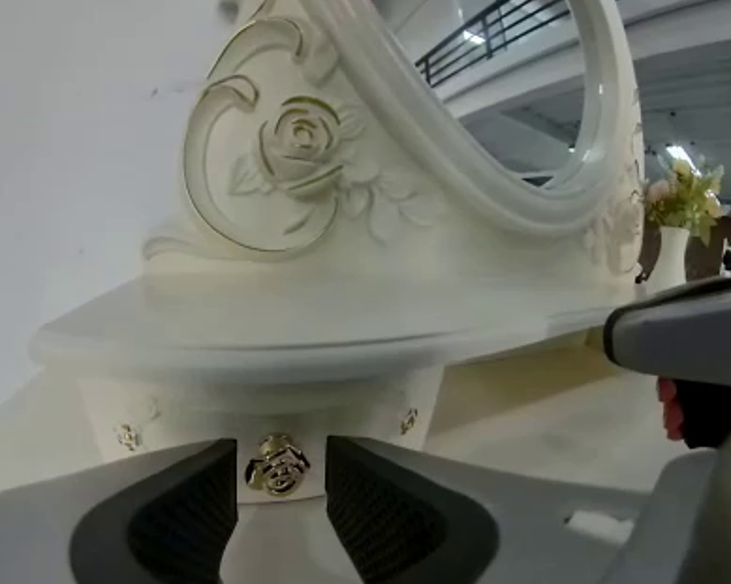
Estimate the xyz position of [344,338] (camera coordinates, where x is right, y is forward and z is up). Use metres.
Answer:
(-0.006, 0.090, -0.015)

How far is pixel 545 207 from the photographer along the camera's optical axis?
0.285 meters

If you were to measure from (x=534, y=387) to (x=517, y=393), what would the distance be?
27 millimetres

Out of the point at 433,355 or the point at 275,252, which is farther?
the point at 275,252

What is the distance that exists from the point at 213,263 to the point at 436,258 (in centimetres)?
18.7

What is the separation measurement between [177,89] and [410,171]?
20.3 centimetres

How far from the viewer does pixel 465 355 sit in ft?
0.381

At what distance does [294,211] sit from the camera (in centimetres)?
19.4

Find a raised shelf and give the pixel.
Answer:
(305, 325)

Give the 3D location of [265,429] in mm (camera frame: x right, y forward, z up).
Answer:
(-36, 96, -53)

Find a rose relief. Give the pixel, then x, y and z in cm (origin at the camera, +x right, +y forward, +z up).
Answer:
[303, 141], at (-3.7, 17.1, 10.0)

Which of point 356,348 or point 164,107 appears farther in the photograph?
point 164,107

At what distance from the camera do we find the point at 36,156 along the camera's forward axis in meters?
0.120

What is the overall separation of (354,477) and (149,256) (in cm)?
18.7

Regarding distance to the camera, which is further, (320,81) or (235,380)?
(320,81)

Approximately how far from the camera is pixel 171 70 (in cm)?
16.0

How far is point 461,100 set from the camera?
0.840 feet

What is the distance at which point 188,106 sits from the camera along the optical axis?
17.3cm

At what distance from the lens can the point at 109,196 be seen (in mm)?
157

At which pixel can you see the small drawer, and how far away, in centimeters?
(232,415), 9.1 centimeters
